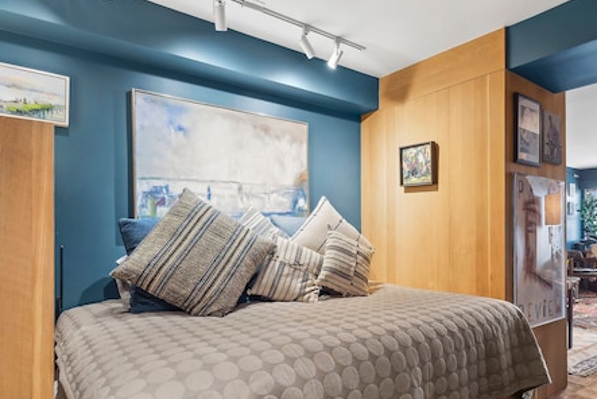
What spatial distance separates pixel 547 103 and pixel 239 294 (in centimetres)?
277

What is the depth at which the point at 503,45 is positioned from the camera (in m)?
2.55

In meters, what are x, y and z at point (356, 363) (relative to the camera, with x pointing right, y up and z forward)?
(0.21, -0.58, 1.31)

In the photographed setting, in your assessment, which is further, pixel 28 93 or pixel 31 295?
pixel 28 93

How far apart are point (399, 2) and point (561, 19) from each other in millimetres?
998

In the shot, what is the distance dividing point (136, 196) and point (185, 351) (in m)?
1.49

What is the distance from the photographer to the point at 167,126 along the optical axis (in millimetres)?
2625

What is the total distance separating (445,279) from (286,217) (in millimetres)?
1317

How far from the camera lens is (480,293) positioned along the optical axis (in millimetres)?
2578

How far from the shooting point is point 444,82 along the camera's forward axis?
2938mm

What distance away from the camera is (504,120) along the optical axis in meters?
2.54

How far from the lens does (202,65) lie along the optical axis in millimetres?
2620

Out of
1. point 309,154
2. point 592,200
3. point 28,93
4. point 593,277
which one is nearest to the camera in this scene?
point 28,93

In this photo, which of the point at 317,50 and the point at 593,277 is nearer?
the point at 317,50

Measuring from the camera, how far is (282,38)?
9.30 feet

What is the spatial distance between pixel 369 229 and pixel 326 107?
1.17 m

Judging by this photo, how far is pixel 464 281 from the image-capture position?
2691 mm

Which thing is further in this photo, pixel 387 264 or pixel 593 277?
pixel 593 277

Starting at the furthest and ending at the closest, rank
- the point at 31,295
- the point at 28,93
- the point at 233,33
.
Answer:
the point at 233,33, the point at 28,93, the point at 31,295

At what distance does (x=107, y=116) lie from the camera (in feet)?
8.15

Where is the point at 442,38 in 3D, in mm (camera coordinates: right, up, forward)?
(1041, 1145, 2752)

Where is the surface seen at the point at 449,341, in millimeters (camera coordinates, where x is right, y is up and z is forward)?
(677, -636, 1607)

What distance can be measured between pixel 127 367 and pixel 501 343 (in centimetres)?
171
